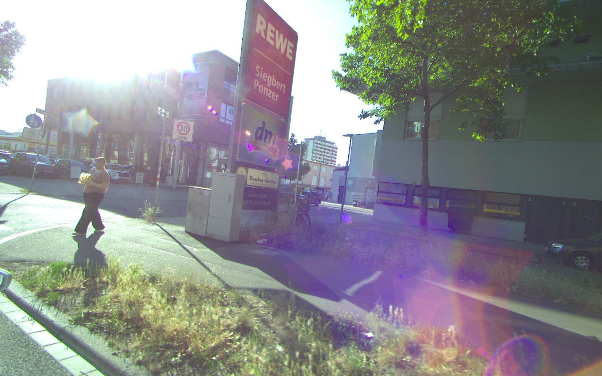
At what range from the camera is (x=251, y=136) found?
27.4ft

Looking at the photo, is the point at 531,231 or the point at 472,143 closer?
the point at 531,231

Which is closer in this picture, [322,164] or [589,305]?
[589,305]

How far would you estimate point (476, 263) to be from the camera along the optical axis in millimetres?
6917

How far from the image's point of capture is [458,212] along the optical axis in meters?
16.7

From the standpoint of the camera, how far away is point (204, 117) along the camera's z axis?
2890cm

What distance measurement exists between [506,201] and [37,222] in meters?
19.6

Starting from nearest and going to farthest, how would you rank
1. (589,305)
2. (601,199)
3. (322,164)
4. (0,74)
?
(589,305)
(601,199)
(0,74)
(322,164)

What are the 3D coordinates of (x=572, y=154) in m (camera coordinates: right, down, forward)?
(13.27, -1.99, 15.20)

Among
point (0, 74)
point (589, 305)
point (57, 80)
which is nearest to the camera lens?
point (589, 305)

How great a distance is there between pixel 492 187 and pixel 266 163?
1386 cm

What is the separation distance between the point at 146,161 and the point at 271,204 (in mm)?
31451

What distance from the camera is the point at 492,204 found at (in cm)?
1694

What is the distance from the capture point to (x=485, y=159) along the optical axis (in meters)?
17.1

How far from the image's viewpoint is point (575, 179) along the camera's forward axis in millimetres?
15083

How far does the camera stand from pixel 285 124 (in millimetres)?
9605

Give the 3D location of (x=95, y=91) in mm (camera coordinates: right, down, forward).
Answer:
(-26269, -12765, 39279)

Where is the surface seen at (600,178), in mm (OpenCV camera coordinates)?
(14093, -801, 14630)

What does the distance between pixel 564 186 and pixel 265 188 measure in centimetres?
1536

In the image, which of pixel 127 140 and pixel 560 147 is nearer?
pixel 560 147

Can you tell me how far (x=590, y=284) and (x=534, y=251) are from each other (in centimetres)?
762

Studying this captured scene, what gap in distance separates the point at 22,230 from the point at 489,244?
52.5 feet

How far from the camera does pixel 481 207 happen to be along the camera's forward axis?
56.2ft
